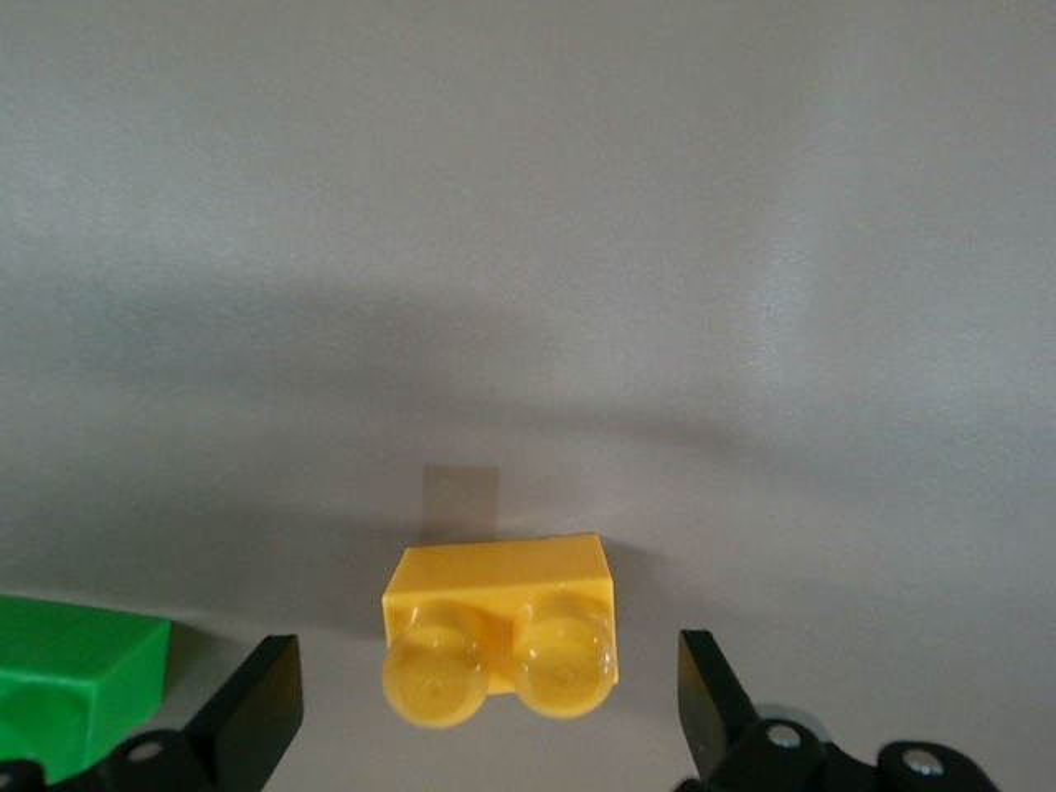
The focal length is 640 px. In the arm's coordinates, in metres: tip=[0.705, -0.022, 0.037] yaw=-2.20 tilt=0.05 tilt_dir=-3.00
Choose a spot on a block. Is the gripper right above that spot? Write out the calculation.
Block: pixel (485, 617)
Spot straight below the gripper: (495, 607)
Offset right in the image ≈ -0.003 m
Offset up in the image ≈ -0.003 m
Image right, in the arm's axes = (cos(yaw), sin(yaw)) = (cos(-2.20), sin(-2.20)) = (-0.589, -0.808)
Image up, in the arm's axes = (-sin(yaw), cos(yaw)) = (0.808, -0.589)
Move = offset right · image right + offset up · image up = -0.003 · (-0.589, -0.808) + (-0.003) · (0.808, -0.589) = (-0.001, 0.004) m
Goal = tip + move = (0.705, -0.022) + (-0.001, 0.004) = (0.704, -0.018) m
Length of the move = √((-0.001)² + 0.004²) = 0.004 m
Lined up (within 0.02 m)? 0.004 < 0.02, so yes
